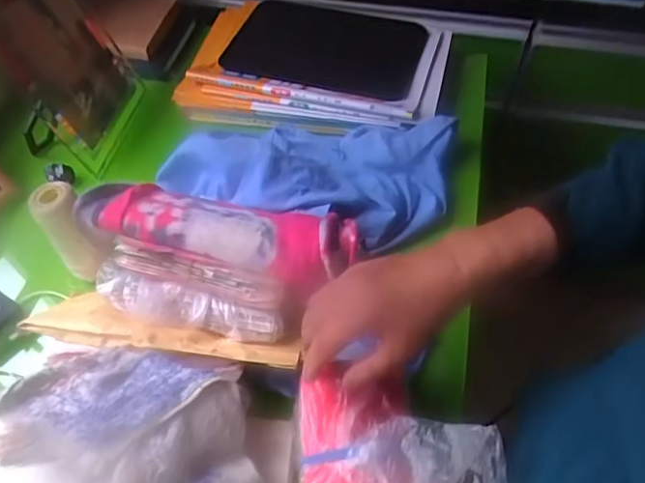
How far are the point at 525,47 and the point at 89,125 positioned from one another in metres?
0.786

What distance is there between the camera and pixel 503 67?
42.43 inches

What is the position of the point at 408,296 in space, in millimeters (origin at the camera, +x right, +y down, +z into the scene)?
(62, 39, 399)

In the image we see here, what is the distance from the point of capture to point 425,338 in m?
0.410

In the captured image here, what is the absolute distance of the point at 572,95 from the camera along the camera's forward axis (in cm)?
107.3

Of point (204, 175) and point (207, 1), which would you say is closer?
point (204, 175)

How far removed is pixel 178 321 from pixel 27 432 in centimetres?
14.6

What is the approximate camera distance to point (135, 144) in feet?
2.886

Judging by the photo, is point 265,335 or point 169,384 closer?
point 169,384

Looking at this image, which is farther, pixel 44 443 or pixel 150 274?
pixel 150 274

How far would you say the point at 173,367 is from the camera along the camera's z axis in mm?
448

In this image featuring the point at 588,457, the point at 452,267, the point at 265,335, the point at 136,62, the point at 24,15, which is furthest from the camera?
the point at 136,62

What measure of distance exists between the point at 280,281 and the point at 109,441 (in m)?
0.185

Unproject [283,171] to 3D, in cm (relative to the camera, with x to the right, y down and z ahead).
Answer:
(-4.2, -7.6, 59.2)

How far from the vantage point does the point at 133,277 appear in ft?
1.728

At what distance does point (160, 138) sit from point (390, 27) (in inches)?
16.55

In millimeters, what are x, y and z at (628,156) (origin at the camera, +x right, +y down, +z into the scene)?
(229, -64, 420)

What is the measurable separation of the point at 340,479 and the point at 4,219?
20.85 inches

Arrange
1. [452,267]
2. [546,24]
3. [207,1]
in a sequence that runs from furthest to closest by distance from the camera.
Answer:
1. [207,1]
2. [546,24]
3. [452,267]

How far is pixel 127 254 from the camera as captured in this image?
517 millimetres

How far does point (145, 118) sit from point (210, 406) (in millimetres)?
591

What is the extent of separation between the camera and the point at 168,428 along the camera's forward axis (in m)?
0.413

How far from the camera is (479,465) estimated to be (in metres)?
0.402
